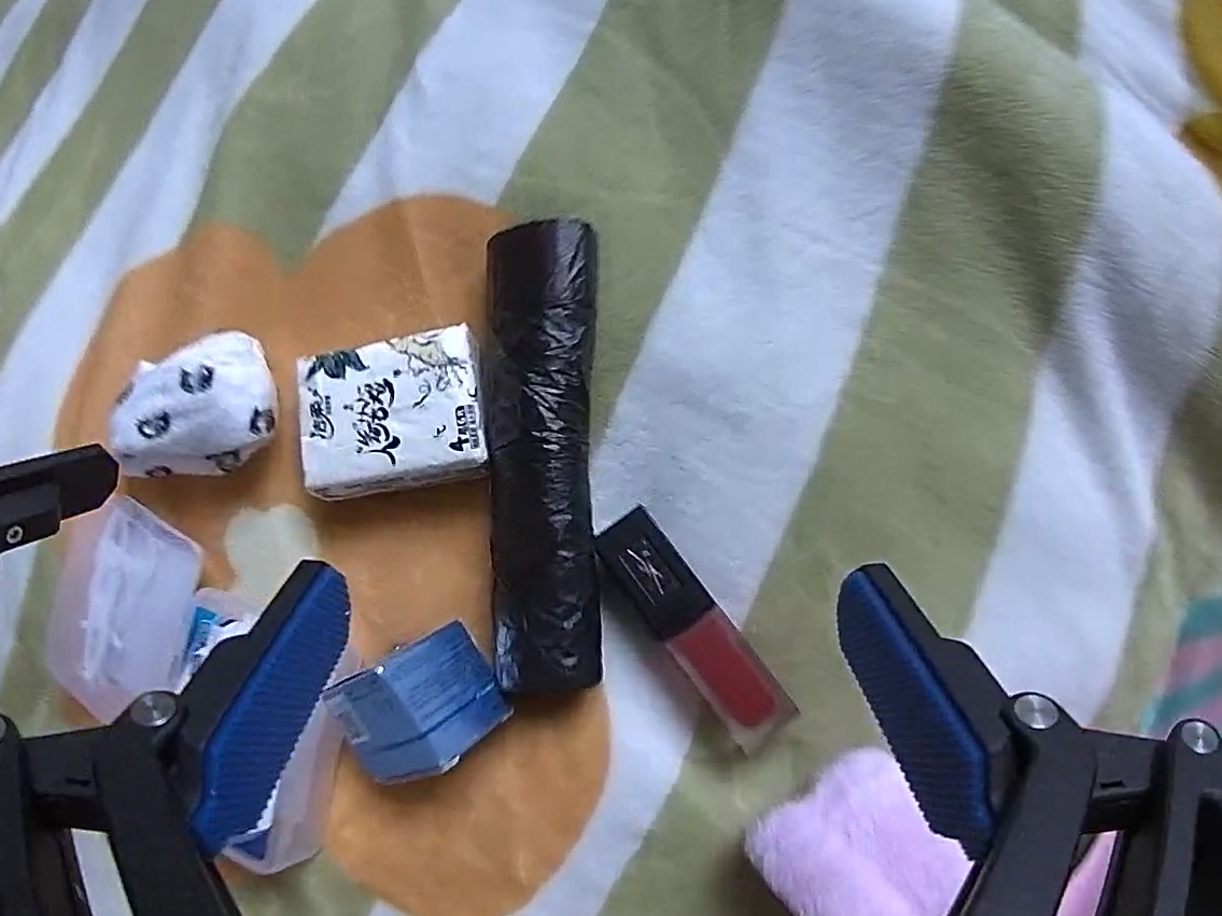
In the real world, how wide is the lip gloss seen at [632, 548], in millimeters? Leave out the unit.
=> 20
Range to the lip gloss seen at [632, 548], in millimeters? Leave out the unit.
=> 195
